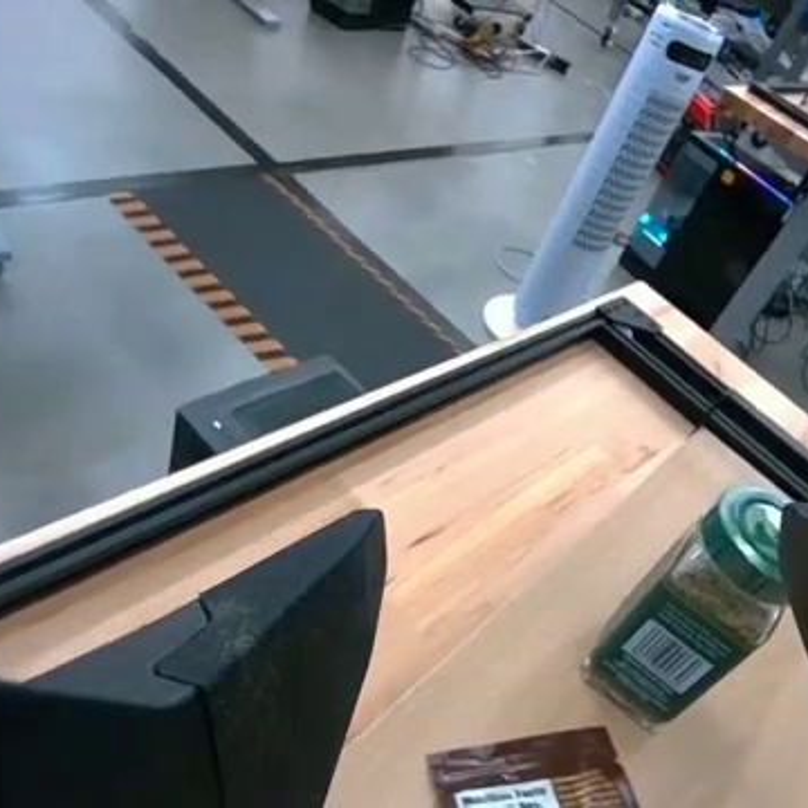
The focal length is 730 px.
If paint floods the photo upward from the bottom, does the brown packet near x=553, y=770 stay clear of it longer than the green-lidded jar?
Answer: no
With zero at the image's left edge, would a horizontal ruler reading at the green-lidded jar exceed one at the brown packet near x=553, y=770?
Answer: yes
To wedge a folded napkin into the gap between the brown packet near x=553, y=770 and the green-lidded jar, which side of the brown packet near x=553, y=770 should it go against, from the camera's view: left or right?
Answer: right
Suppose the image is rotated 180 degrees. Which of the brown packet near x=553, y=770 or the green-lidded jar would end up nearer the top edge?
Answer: the brown packet
